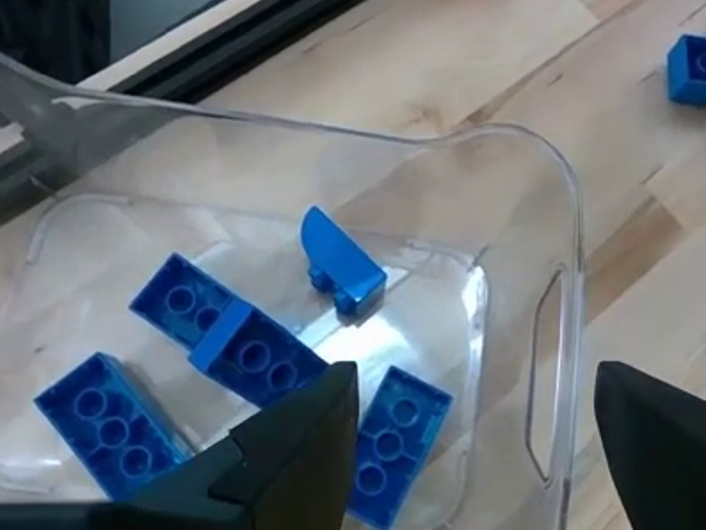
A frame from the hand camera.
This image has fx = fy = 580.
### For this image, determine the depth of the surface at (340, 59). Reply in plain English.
Around 0.335 meters.

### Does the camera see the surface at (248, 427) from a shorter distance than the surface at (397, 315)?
yes

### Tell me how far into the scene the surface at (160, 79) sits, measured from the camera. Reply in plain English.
Looks like 0.318 meters.

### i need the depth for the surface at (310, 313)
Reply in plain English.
The camera is 0.292 meters from the surface at (310, 313).

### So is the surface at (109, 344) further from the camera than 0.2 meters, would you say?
yes

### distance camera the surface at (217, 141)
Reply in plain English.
Maybe 0.320 meters.

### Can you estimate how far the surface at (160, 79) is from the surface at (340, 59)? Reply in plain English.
0.096 meters

